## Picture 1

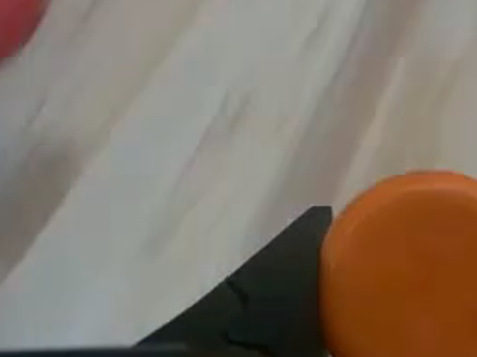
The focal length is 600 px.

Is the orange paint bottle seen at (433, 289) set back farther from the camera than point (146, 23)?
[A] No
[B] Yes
A
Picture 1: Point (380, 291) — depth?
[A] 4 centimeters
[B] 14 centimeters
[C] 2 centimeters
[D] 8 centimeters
D
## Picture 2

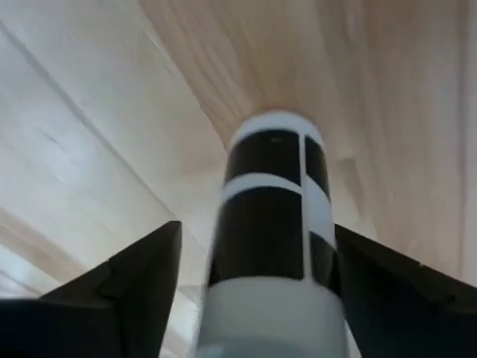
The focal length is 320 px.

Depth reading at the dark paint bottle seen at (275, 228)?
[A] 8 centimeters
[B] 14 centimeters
A
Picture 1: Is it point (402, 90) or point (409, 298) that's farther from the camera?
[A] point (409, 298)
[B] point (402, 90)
B
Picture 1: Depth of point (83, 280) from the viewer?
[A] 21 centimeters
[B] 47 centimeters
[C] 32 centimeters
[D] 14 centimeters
C
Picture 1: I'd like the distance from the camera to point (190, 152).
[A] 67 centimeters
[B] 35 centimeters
B
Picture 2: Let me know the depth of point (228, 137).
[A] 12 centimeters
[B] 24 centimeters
A
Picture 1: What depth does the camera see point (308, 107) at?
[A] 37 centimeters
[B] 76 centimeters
A
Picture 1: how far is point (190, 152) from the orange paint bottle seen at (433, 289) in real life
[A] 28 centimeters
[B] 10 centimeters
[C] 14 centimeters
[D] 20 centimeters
A
